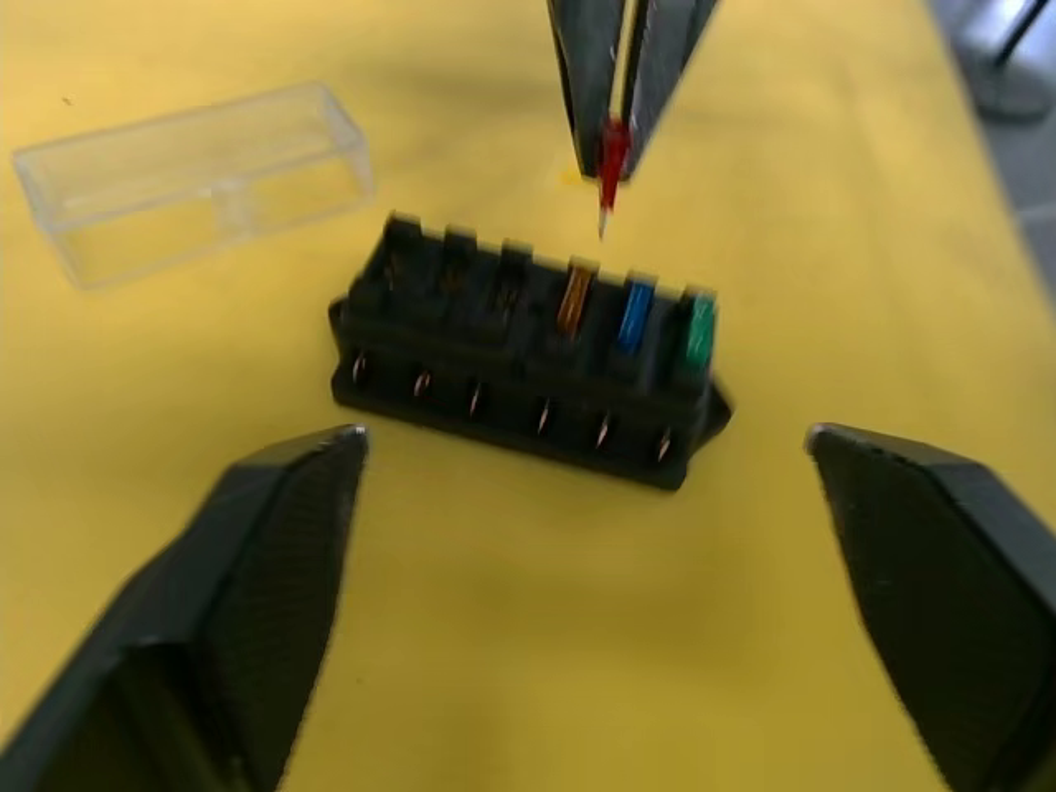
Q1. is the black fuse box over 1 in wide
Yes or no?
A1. Yes

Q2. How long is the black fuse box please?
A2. 4.1 in

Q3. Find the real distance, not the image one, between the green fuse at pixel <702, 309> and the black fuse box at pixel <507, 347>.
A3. 2.0 in

